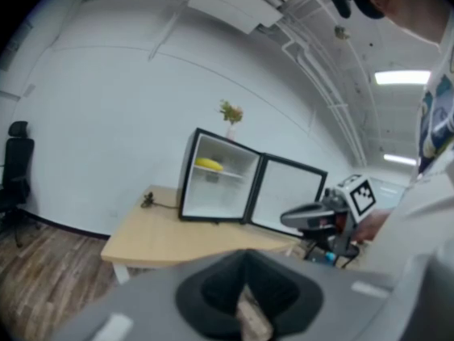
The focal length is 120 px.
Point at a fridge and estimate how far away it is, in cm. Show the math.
Pixel: (256, 187)
Endpoints: (236, 221), (259, 152)
Size in the image = √((259 - 236)² + (221 - 152)²) = 73 px
Actual size ≈ 46.4 cm
Depth = focal length · actual size / size in the image = 120 · 46.4 / 73 = 76.3 cm
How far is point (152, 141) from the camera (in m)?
0.969
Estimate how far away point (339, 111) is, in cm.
190.1
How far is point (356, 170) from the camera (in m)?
4.233
